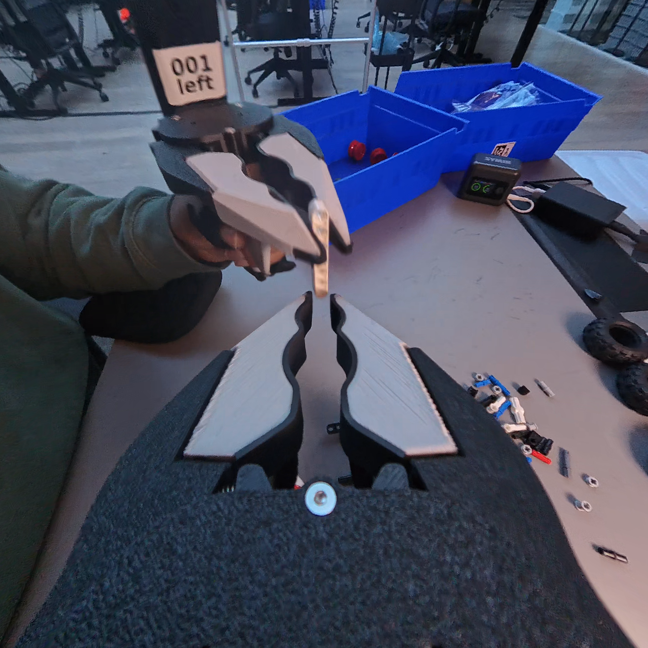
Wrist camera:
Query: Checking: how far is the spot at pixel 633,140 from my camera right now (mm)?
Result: The spot at pixel 633,140 sits about 2073 millimetres away.
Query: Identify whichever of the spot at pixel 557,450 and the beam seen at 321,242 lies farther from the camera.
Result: The spot at pixel 557,450, it's more distant.
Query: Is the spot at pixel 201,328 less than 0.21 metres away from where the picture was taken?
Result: No
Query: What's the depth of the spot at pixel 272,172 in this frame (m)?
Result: The depth is 0.160 metres.
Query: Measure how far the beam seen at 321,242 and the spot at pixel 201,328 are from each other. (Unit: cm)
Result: 25.5 centimetres or so.
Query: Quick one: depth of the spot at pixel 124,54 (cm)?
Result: Somewhere near 336.8 centimetres.
